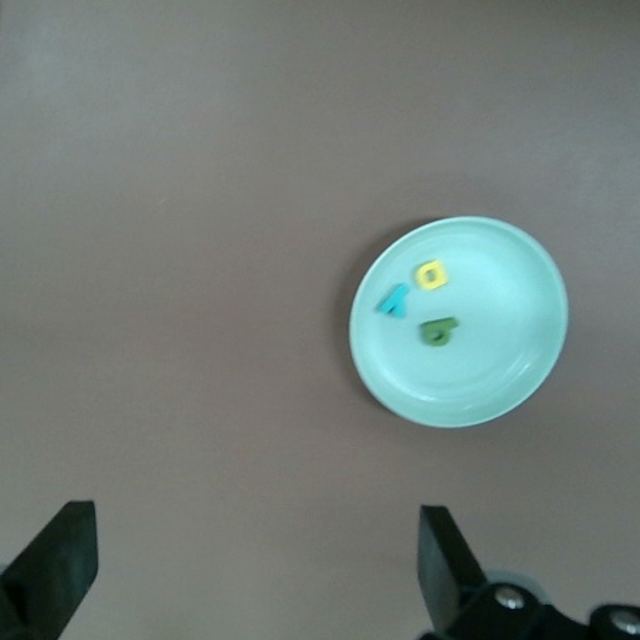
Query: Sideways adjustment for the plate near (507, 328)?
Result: 21.3 cm right
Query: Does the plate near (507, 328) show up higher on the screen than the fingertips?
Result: yes
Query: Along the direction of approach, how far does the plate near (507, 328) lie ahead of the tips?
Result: 36.1 cm
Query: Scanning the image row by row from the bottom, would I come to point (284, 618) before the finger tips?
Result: yes
